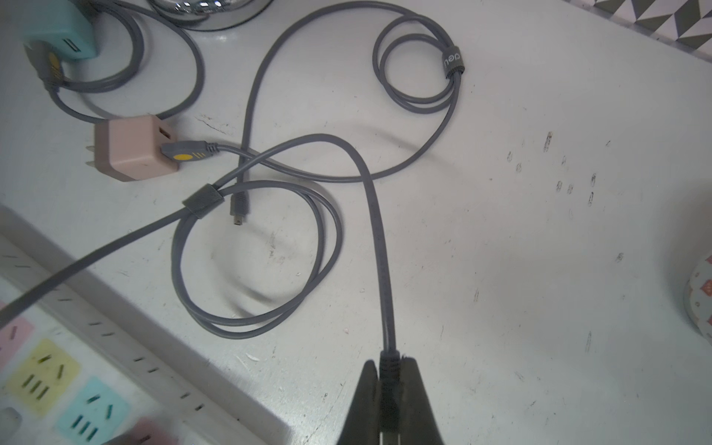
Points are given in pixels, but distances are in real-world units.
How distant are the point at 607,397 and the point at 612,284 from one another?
0.088 m

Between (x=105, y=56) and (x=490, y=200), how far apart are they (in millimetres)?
396

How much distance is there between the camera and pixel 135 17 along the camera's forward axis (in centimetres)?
25.5

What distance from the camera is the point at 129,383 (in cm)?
16.2

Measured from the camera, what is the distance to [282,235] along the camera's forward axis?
0.217m

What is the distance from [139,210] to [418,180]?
0.248 metres

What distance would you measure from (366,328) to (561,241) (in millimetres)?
192

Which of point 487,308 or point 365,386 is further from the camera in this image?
point 487,308

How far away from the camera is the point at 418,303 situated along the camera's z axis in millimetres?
211

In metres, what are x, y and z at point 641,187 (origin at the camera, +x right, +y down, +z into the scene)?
(0.270, -0.040, 0.246)

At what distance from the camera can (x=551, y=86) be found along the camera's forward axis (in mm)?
267

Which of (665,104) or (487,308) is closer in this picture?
(487,308)

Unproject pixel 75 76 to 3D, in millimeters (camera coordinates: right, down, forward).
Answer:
(-281, -136, 239)

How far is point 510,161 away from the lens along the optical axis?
9.64 inches

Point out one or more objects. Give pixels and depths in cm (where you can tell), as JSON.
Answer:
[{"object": "grey cable", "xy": [380, 250]}, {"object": "teal charger", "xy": [62, 34]}, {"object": "loose pink charger", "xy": [134, 154], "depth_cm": 19.6}]

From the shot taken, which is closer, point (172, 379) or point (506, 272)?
point (172, 379)

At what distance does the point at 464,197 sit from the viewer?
23.4cm

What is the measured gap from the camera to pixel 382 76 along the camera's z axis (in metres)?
0.245
